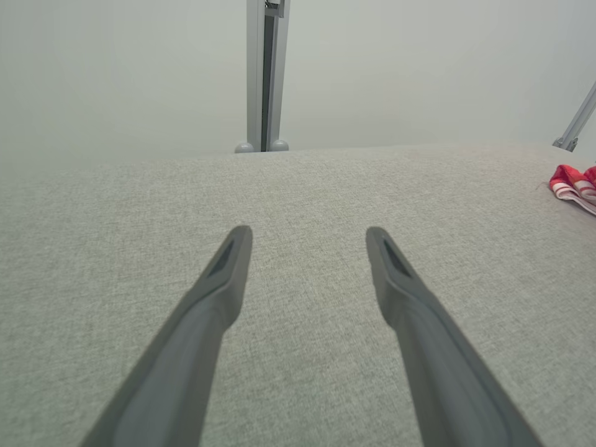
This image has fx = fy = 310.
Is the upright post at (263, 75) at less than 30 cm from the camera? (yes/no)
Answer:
no
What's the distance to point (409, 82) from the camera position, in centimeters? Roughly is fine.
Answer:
approx. 65 cm
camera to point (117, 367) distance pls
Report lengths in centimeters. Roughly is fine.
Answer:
approx. 14 cm
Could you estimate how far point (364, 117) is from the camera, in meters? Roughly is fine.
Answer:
approx. 0.68 m
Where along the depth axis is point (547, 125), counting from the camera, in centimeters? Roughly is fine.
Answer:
approx. 87 cm
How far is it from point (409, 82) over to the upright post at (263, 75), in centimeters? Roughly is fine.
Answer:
approx. 33 cm
